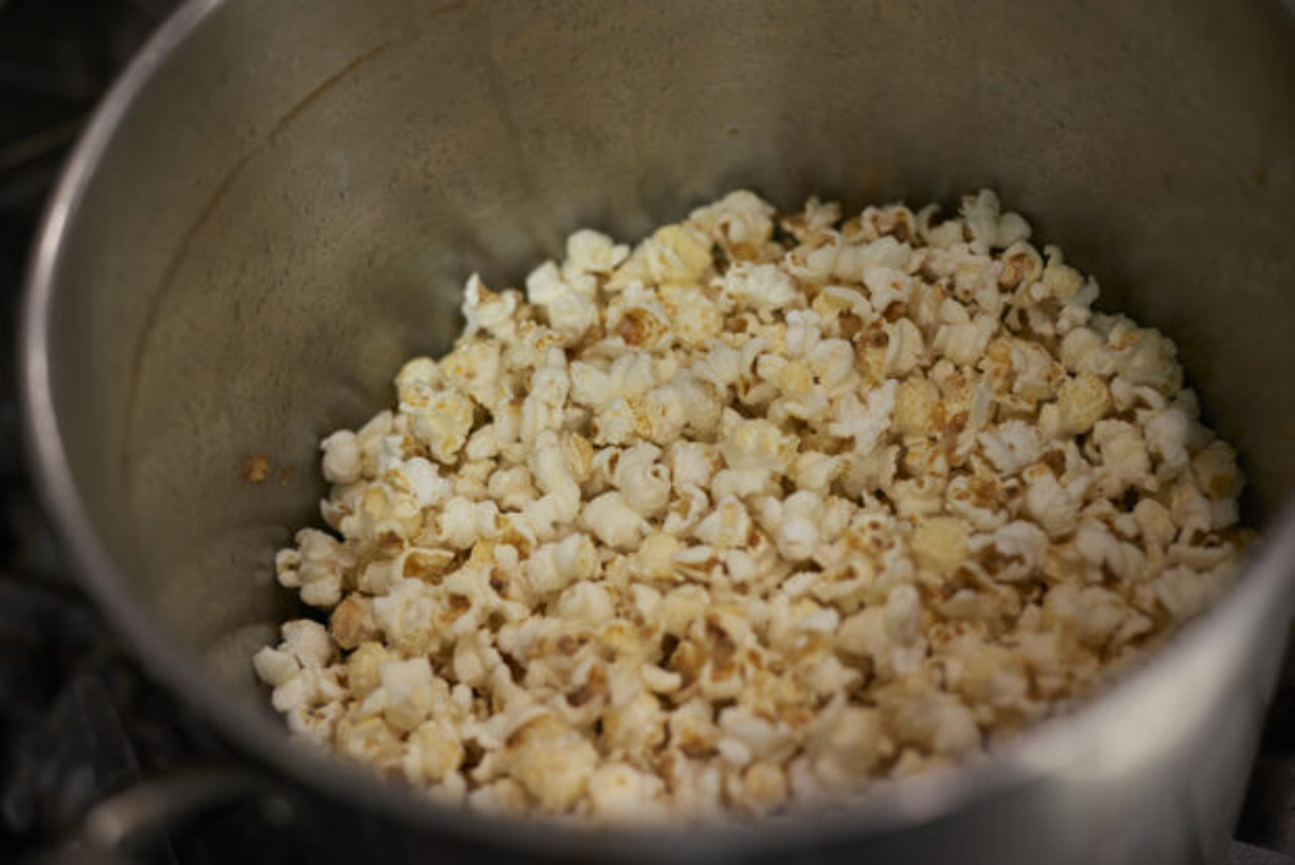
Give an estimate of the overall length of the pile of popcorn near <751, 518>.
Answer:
about 260 mm
